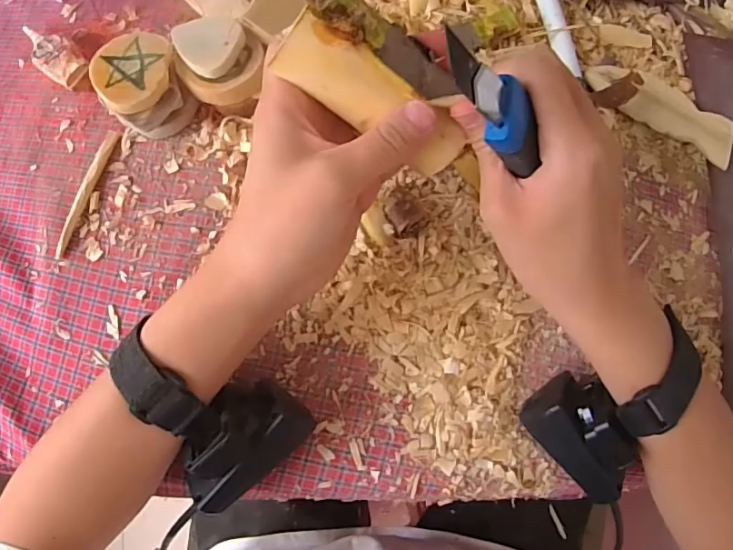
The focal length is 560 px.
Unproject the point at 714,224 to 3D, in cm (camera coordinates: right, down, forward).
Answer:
(23.5, -3.4, 31.8)

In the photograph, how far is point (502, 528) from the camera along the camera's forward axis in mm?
445

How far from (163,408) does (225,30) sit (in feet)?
0.670

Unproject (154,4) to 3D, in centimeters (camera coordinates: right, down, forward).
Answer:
(-13.8, -19.2, 33.7)

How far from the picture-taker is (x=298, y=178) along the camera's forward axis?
0.213 m

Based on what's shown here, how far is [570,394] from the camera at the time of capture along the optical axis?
0.262 meters

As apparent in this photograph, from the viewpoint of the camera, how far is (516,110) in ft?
0.652

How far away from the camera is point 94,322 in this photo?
0.292 m

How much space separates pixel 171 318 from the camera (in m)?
0.226

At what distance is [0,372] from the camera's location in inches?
10.89

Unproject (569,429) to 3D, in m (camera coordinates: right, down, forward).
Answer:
(0.103, 0.072, 0.255)

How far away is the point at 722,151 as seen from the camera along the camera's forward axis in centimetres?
30.7

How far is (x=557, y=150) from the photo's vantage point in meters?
0.203
